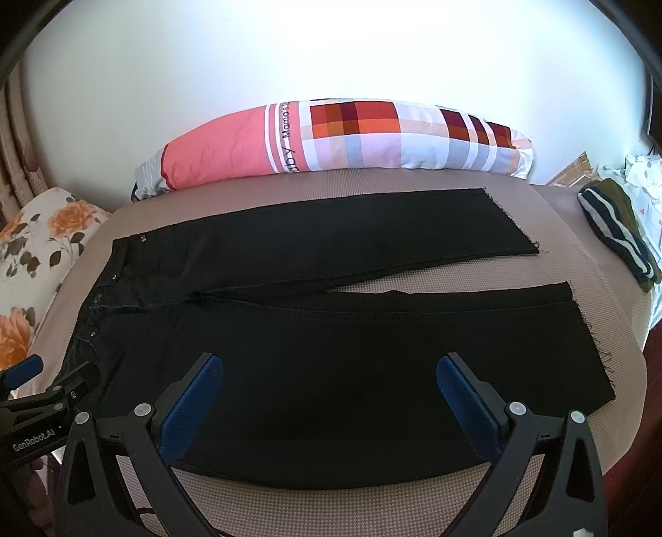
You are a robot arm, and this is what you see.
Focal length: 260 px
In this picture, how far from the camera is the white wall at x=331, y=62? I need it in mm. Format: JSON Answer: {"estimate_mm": 412}
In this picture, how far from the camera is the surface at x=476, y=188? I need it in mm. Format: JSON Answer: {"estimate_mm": 445}
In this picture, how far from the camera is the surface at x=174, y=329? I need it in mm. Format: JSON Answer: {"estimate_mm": 277}
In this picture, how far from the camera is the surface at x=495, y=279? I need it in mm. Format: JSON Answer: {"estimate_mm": 292}
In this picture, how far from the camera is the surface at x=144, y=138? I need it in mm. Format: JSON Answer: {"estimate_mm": 508}
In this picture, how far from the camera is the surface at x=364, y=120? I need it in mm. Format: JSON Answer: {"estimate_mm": 431}
